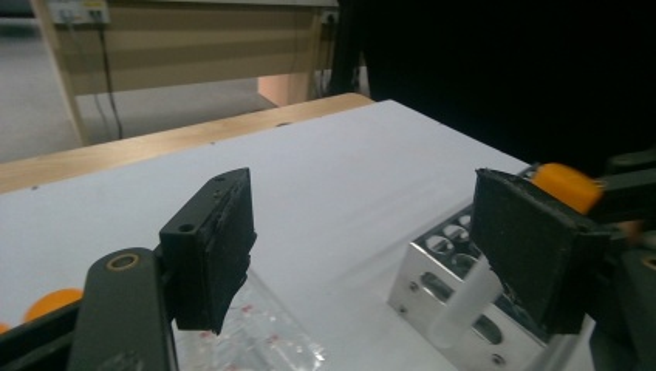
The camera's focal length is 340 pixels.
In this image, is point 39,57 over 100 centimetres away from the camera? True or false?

True

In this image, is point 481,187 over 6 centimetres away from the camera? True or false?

True

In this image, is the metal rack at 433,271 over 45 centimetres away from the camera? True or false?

False

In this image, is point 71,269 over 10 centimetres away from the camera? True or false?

True

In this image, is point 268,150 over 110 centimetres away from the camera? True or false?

False

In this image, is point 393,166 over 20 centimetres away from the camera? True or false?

True

